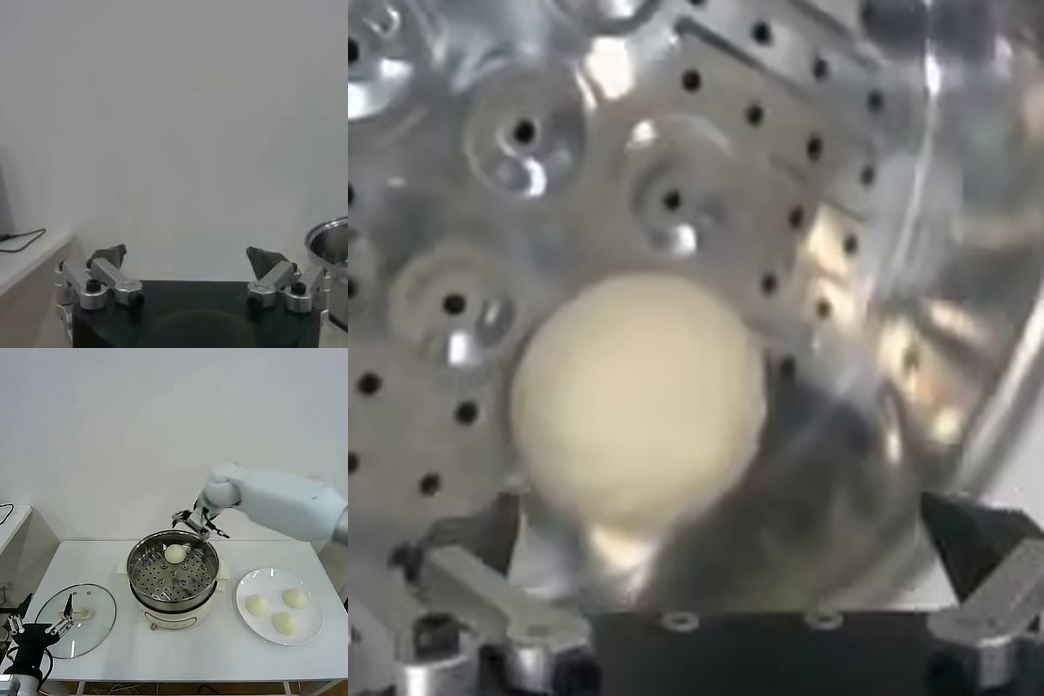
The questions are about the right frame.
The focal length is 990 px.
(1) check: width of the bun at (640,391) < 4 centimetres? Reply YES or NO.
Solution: NO
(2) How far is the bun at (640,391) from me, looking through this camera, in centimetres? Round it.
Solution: Close to 28 centimetres.
